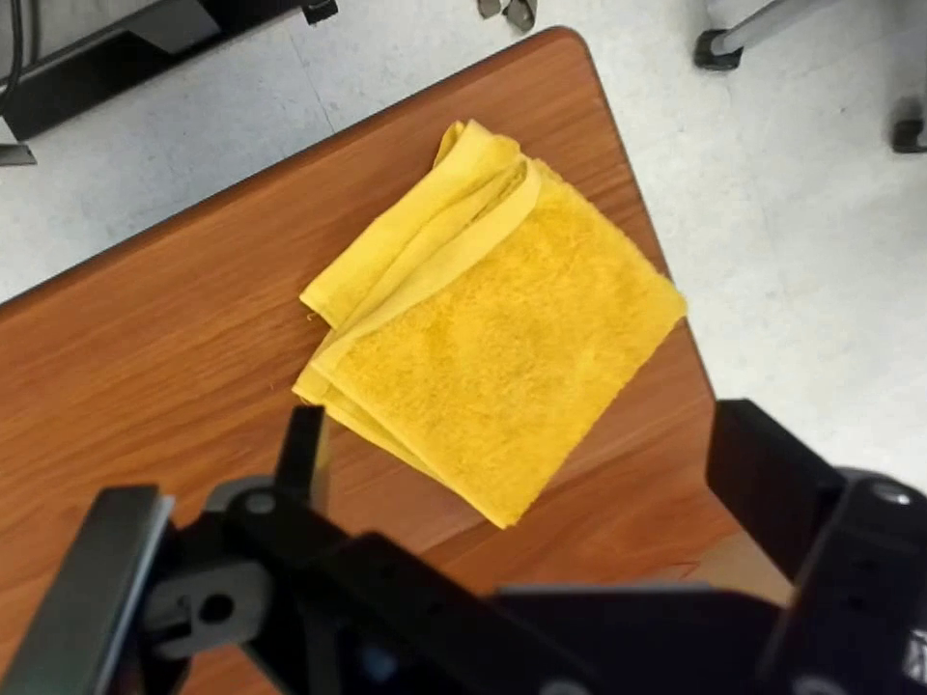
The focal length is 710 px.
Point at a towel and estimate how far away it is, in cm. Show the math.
Pixel: (507, 338)
Opposite edges: (378, 446), (582, 195)
Span in the image = sqrt((582 - 378)**2 + (446 - 195)**2) = 323 px
Real span ~ 18.2 cm
Distance from the camera = focal length * real span / span in the image = 710 * 18.2 / 323 = 40.0 cm
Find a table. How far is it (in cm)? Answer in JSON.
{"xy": [99, 367], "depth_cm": 39.9}
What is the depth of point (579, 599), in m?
0.094
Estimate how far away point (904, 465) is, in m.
1.267
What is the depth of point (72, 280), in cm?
38.7
